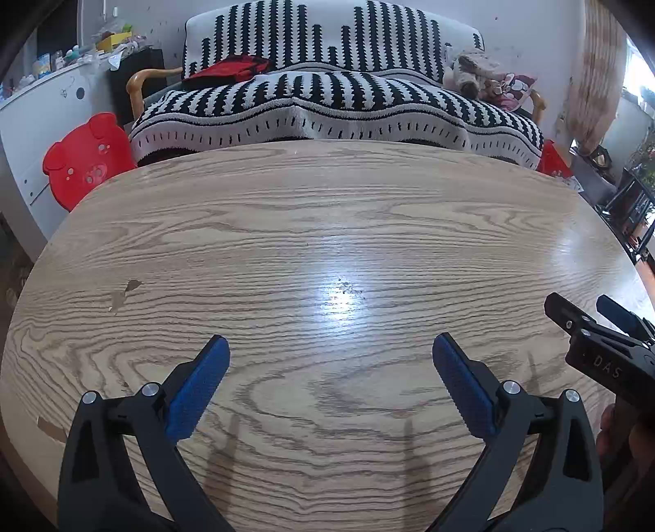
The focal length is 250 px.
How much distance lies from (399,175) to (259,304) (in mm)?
248

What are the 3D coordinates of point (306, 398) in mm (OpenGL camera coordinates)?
(-13, -82, -140)

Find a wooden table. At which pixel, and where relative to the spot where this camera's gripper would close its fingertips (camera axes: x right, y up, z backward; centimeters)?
[287,229], offset (-3.9, 6.9, -10.6)

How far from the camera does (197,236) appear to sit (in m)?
0.23

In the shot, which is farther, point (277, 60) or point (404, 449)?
point (277, 60)

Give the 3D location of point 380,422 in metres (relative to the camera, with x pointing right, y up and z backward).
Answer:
(0.032, -0.096, -0.130)

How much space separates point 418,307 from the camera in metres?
0.18

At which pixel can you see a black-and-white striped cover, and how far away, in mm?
[336,102], 640 mm

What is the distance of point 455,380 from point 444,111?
0.86 meters

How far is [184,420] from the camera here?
0.06 metres

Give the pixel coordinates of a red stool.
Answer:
(84, 162)

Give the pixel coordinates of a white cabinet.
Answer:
(25, 123)

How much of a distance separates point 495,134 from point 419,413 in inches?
38.59

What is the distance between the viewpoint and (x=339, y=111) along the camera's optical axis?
65.3 centimetres

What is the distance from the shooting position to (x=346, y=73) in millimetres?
789

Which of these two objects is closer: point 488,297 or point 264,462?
point 264,462

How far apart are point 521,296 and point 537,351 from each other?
0.194 feet

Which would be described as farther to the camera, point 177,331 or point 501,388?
point 177,331

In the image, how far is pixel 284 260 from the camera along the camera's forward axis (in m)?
0.21

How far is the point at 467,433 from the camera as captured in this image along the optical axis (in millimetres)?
120

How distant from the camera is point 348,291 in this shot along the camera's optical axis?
19.3 centimetres
